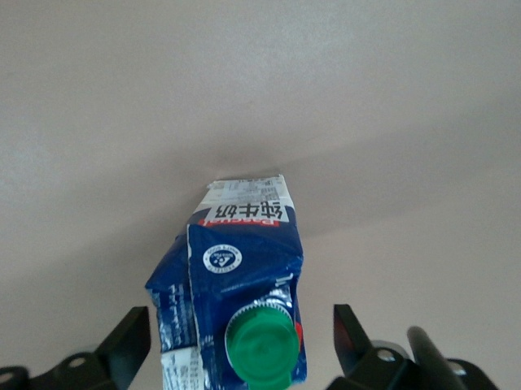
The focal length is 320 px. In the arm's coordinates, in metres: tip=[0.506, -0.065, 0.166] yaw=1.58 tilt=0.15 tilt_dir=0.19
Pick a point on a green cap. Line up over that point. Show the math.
Green cap: pixel (262, 350)
Spot straight below the gripper: (241, 310)
Error right in the image ≈ 0.010 m
Error up in the image ≈ 0.006 m (as if seen from straight overhead; perspective puts the point's pixel below the landing spot)
Image right, in the arm's axes = (cos(yaw), sin(yaw)) = (cos(1.58), sin(1.58)) = (-0.009, 1.000)
Image up, in the arm's axes = (-sin(yaw), cos(yaw)) = (-1.000, -0.009)
Move = error right × image right + error up × image up = 0.010 × (-0.009, 1.000) + 0.006 × (-1.000, -0.009) = (-0.006, 0.010) m
Goal = tip + move = (0.506, -0.065) + (-0.006, 0.010) = (0.500, -0.055) m
Distance to move = √((-0.006)² + 0.010²) = 0.012 m
Lined up before moving (within 0.02 m)? 0.012 < 0.02, so yes
